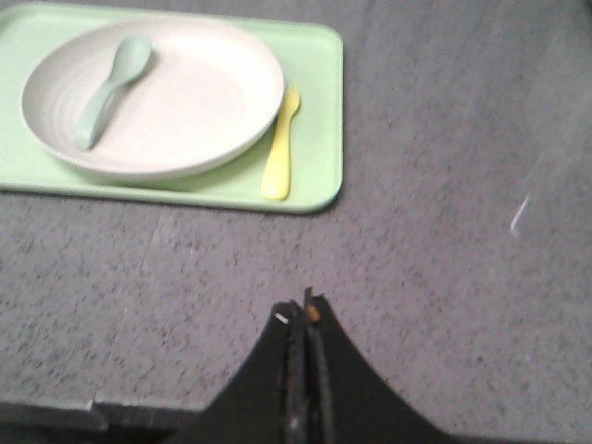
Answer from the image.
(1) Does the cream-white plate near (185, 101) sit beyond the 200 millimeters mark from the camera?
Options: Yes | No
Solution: Yes
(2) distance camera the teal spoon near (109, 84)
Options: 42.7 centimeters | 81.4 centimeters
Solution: 42.7 centimeters
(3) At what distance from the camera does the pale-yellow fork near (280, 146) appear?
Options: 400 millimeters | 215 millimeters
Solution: 400 millimeters
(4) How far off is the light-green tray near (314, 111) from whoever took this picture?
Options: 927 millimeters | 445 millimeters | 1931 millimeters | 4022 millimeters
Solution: 445 millimeters
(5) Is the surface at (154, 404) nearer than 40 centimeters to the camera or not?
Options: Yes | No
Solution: Yes
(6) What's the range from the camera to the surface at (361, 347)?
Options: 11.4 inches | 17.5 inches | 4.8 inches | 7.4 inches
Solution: 11.4 inches
